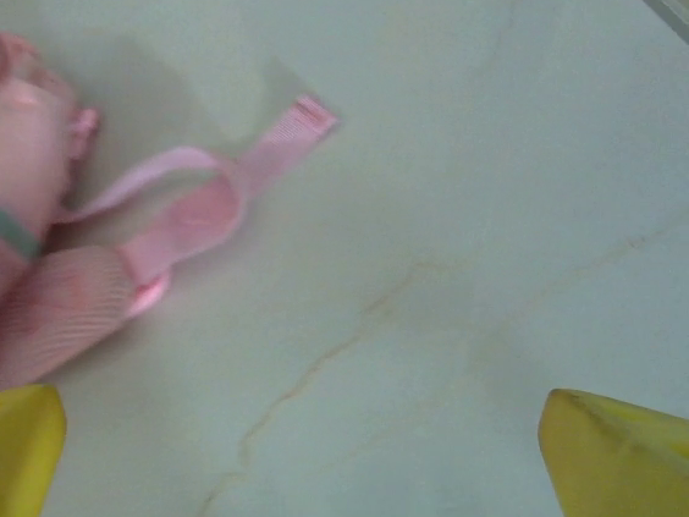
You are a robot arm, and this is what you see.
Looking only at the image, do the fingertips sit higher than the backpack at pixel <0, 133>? no
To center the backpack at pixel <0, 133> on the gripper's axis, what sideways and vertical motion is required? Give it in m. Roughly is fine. left by 0.13 metres, then up by 0.02 metres
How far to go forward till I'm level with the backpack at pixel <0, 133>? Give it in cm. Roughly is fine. 14 centimetres
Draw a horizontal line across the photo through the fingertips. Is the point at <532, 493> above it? no
